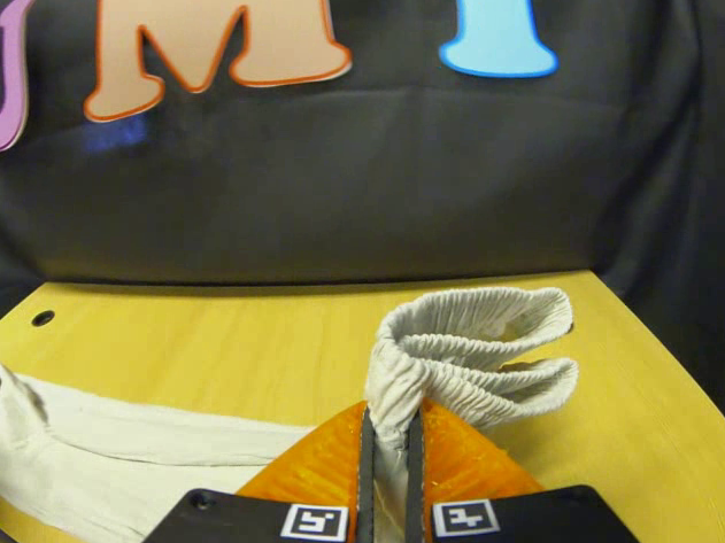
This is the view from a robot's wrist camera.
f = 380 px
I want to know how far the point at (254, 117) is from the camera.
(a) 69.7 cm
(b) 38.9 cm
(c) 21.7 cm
b

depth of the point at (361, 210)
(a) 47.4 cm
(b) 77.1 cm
a

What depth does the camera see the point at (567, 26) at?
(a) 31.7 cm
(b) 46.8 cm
a

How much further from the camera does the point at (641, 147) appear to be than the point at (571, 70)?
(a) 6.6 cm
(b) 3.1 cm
a

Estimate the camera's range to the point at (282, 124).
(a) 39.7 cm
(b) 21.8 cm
a

